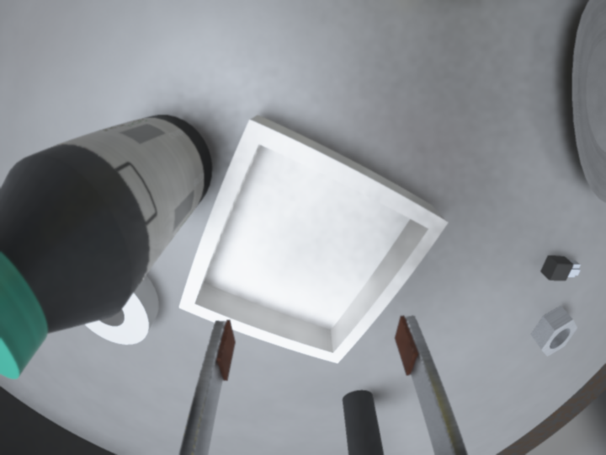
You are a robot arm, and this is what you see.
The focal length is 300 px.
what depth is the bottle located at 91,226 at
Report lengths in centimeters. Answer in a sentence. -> From where the picture was taken, the bottle located at 91,226 is about 5.8 centimeters away.
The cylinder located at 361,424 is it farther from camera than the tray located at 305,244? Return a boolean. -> True
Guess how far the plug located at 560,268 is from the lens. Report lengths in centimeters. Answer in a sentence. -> From the lens, the plug located at 560,268 is about 16.0 centimeters away.
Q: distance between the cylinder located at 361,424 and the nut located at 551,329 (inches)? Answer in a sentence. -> Measured in 3D, the distance from the cylinder located at 361,424 to the nut located at 551,329 is 6.9 inches.
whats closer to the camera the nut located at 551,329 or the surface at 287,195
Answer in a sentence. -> Depth-wise, of the nut located at 551,329 and the surface at 287,195, the nearer is the surface at 287,195.
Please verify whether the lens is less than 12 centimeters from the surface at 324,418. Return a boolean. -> False
